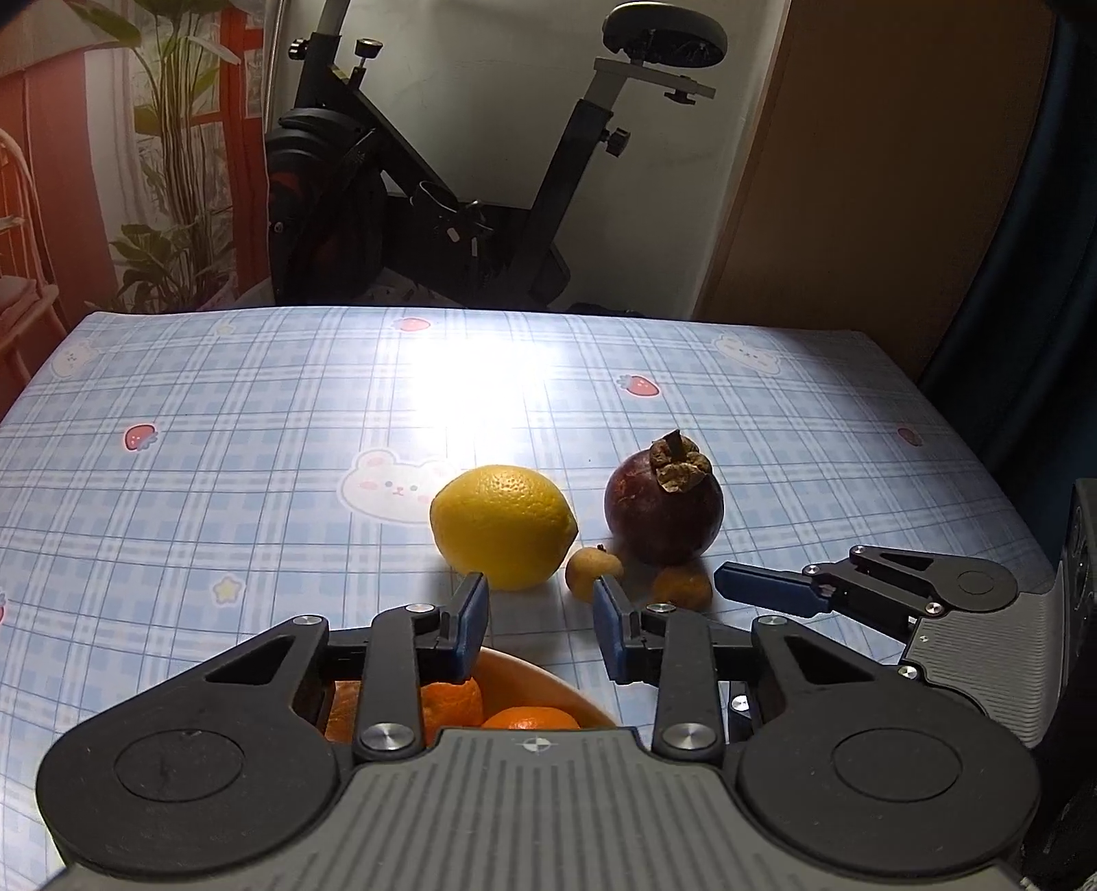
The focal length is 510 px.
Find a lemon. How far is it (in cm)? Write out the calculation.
Location: (500, 521)
Opposite edges: (441, 490), (563, 558)
Size in the image = √((563 - 441)² + (558 - 490)²) = 140 px
Physical size ≈ 5.9 cm
Distance = focal length × physical size / size in the image = 510 × 5.9 / 140 = 21.5 cm
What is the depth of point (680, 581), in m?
0.222
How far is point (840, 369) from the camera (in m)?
0.439
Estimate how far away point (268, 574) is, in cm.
21.8
